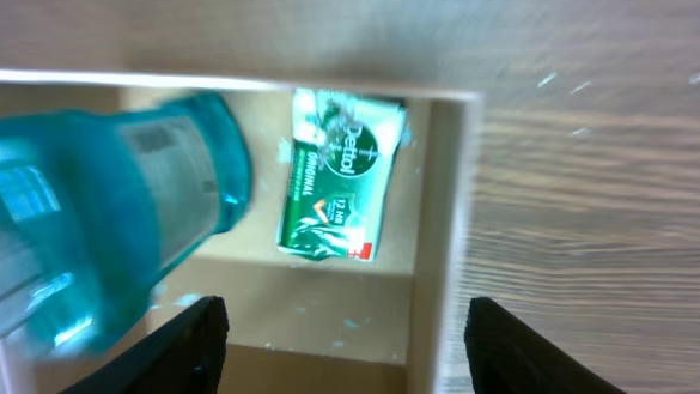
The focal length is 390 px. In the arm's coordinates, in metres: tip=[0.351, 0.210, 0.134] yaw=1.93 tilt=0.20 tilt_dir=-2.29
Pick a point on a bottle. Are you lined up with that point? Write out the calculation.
Bottle: at (113, 188)
Where the gripper would land: (361, 189)
Error right in the image: about -0.081 m
Error up in the image: about 0.021 m
Image right, in the arm's axes = (cos(yaw), sin(yaw)) = (cos(1.93), sin(1.93)) = (-0.352, 0.936)
Image up, in the arm's axes = (-sin(yaw), cos(yaw)) = (-0.936, -0.352)
Move = error right * image right + error up * image up = -0.081 * (-0.352, 0.936) + 0.021 * (-0.936, -0.352) = (0.009, -0.083) m
Target = tip + move = (0.351, 0.210) + (0.009, -0.083) = (0.360, 0.127) m
Distance to move = sqrt(0.009^2 + (-0.083)^2) = 0.083 m
Lined up (within 0.02 m)? 0.083 >= 0.02, so no
